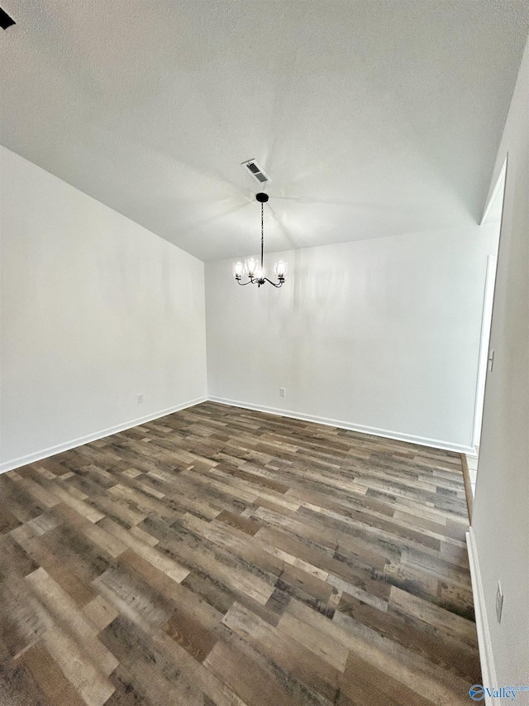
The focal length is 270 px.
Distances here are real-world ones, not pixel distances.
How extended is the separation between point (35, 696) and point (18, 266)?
323 centimetres

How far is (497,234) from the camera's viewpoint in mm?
2812

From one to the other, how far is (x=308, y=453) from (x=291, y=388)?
1280 mm

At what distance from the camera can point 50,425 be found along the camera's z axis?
119 inches

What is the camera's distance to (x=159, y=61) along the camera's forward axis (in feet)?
5.64

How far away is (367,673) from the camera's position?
44.1 inches

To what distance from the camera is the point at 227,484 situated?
8.12ft

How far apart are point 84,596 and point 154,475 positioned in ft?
3.88

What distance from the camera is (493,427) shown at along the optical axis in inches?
57.9

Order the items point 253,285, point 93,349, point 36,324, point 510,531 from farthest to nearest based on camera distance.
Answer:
1. point 253,285
2. point 93,349
3. point 36,324
4. point 510,531

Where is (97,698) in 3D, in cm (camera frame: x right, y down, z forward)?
(-65, 135, 104)

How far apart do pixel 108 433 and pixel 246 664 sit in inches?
125

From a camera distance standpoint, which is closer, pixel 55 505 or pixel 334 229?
pixel 55 505

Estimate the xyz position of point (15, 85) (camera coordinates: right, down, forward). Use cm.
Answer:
(-188, -201, 201)

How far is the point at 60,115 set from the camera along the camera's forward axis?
221 cm

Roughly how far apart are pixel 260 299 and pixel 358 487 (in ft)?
9.84

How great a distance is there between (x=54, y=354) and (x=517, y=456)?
3.95 metres

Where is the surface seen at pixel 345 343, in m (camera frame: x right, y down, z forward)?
(1.13, -0.13, 3.70)

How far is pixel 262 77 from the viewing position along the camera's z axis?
170 cm

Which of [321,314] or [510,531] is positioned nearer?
[510,531]

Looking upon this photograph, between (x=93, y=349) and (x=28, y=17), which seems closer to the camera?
(x=28, y=17)

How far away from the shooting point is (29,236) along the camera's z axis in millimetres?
2797

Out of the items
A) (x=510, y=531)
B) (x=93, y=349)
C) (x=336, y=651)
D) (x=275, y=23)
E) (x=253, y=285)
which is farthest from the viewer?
(x=253, y=285)
